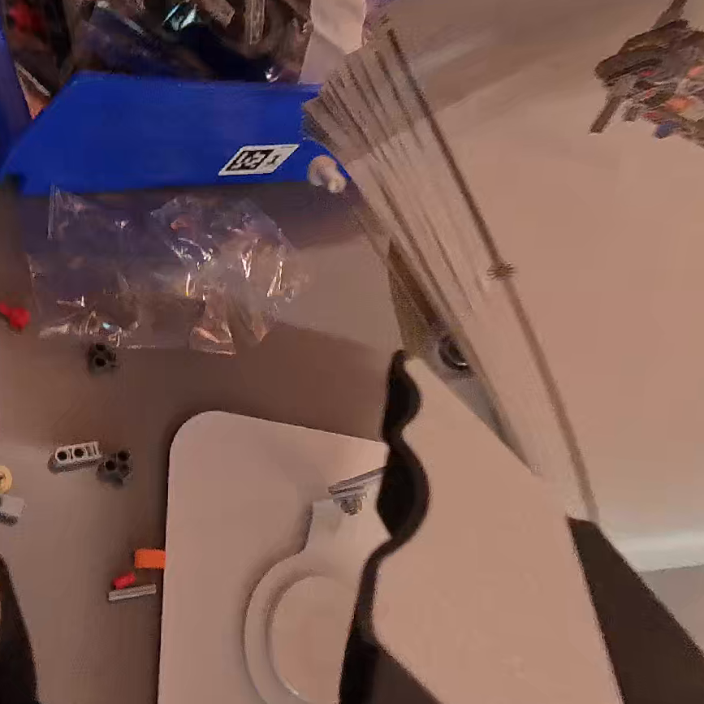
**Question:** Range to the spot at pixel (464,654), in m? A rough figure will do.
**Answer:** 0.07 m.

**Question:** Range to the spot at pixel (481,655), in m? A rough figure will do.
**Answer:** 0.07 m.

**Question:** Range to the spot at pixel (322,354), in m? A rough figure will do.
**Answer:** 0.41 m.

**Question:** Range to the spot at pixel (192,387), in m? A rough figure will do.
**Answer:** 0.34 m.

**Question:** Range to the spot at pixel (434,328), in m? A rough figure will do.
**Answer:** 0.20 m.

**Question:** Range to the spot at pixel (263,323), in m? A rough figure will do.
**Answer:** 0.38 m.

